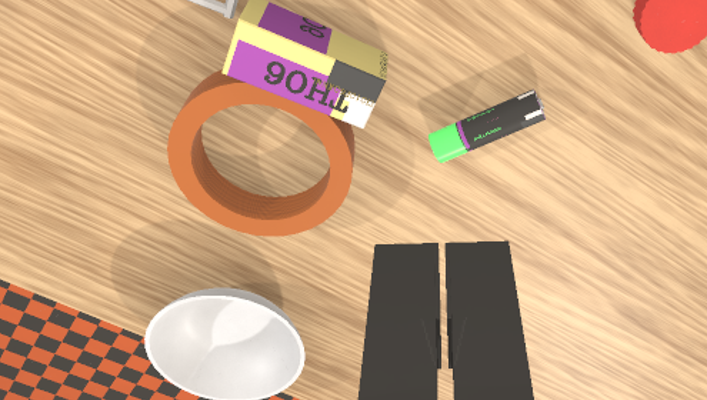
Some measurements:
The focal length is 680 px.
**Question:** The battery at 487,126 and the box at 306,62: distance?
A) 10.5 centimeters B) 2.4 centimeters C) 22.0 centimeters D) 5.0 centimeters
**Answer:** A

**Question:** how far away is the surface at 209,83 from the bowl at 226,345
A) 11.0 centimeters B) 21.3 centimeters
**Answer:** B

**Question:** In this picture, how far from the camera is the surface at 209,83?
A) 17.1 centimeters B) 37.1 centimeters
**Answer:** B

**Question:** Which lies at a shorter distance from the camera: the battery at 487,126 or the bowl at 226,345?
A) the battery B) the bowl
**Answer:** A

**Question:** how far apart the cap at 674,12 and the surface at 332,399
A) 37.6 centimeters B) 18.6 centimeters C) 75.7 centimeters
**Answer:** A

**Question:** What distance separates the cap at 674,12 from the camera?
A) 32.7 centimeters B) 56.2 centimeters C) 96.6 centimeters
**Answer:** A

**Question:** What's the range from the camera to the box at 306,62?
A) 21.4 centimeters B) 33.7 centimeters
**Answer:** B

